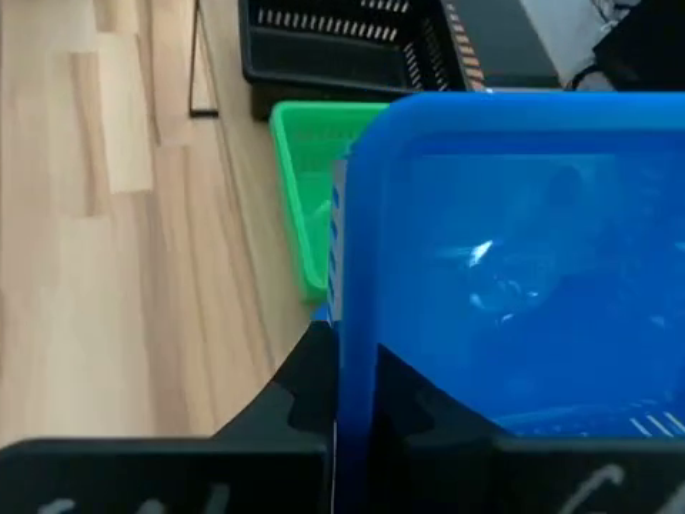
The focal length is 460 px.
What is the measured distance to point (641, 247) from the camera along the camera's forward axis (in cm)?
17.6

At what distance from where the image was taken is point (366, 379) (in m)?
0.078

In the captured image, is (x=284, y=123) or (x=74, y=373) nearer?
(x=284, y=123)

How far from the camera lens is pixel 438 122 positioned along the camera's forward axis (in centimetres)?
7.3

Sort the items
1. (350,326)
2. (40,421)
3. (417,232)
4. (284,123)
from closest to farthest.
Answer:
(350,326) < (417,232) < (284,123) < (40,421)

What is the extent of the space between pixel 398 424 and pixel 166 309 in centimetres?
37.9

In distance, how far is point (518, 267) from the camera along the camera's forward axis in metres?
0.166

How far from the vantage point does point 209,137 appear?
489mm

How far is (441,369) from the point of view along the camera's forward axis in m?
0.167

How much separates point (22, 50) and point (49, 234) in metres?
0.220

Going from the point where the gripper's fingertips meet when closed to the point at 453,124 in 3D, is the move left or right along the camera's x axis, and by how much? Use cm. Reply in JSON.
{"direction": "right", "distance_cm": 1.8}

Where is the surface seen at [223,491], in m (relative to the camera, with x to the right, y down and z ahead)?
(-0.009, 0.018, 0.035)

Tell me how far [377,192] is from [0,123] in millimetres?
496

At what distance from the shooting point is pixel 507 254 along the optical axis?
163mm

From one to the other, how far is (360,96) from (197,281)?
22.6 cm

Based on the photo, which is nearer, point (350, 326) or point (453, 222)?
point (350, 326)

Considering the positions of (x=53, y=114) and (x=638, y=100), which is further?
(x=53, y=114)

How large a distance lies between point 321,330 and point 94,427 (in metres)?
0.337

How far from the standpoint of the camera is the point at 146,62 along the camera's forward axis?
50.0 cm

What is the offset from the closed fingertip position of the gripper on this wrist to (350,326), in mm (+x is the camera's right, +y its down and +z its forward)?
(2, -8, -31)

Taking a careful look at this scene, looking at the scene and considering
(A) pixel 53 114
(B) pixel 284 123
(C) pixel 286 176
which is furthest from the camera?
(A) pixel 53 114

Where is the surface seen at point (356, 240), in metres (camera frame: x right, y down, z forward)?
(0.002, -0.003, 0.075)

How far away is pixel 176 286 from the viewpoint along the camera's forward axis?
414 millimetres

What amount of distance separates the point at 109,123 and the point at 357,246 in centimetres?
47.1

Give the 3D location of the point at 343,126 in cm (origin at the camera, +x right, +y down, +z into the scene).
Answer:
(0.0, -8.2, 29.4)

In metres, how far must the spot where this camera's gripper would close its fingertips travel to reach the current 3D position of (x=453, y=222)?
0.066

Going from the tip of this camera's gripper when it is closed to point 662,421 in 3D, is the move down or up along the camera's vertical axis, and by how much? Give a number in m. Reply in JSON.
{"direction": "down", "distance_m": 0.044}
